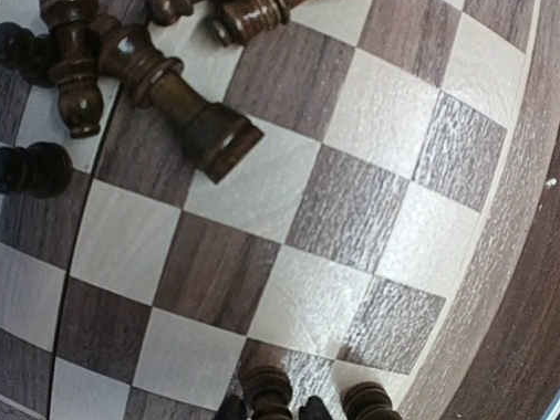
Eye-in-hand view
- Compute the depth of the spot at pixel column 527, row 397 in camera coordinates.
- 15.9 cm
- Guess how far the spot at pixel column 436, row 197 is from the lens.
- 10.9 cm
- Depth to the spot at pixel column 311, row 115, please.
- 10.1 cm
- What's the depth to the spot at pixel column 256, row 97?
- 9.9 cm
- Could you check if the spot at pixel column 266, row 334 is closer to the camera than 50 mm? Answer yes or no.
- no
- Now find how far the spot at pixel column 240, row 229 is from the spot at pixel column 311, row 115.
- 3.7 cm
